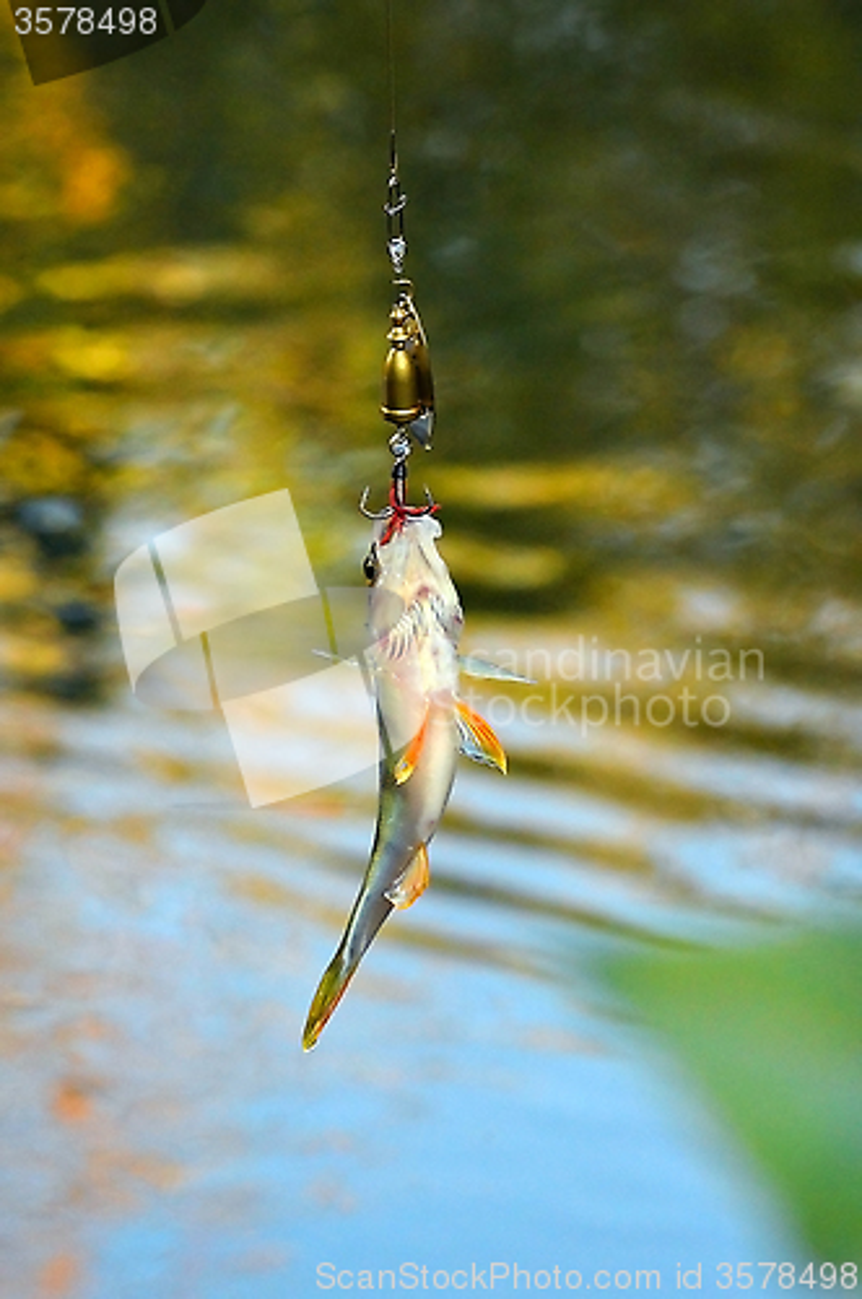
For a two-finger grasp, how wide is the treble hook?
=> I'd put it at 1.5 cm.
